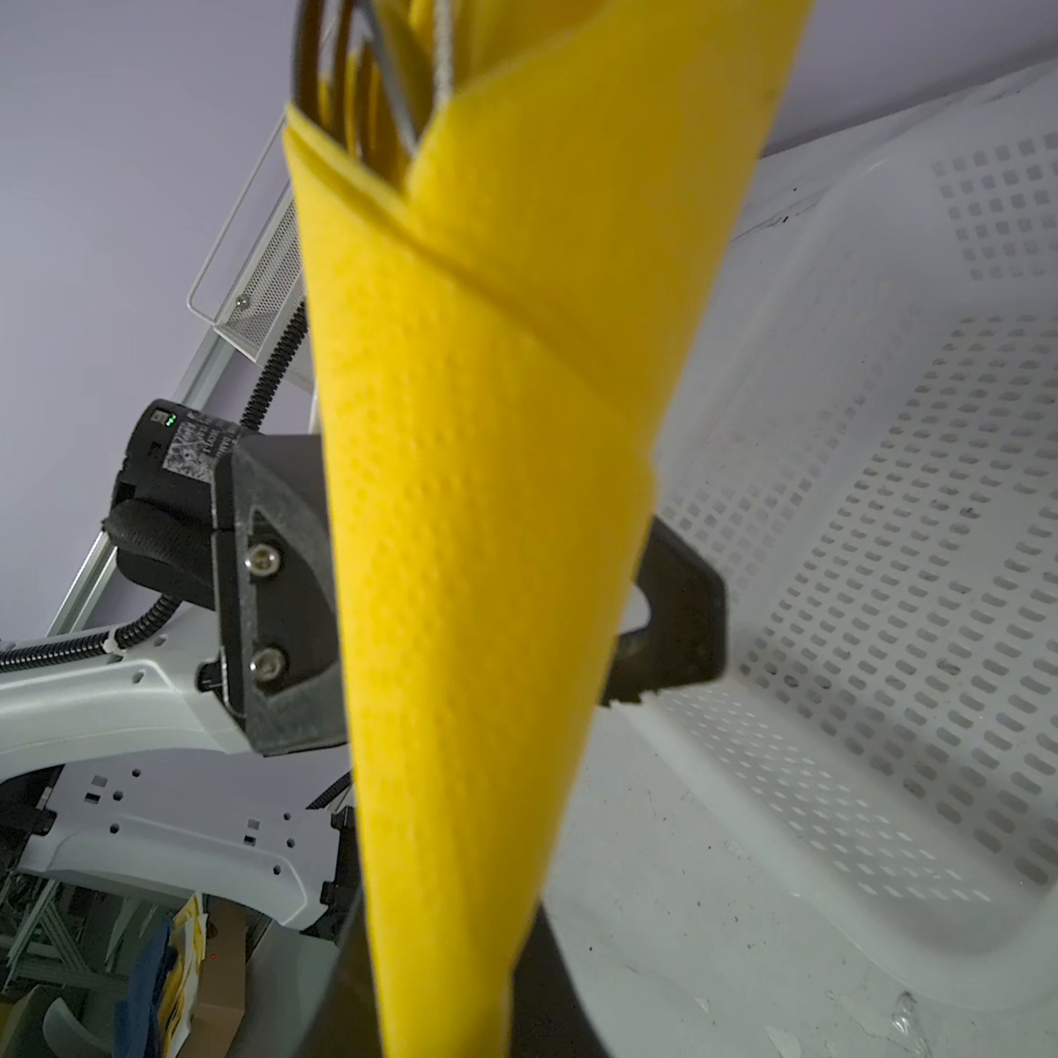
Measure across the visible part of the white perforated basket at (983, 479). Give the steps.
Real size ≈ 37.6 cm
Opposite edges: (964, 109), (964, 1004)
Size in pixels = 1004 − 109 = 895 px
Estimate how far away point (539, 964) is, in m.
0.07
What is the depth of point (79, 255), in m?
0.57
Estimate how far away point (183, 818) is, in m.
0.40
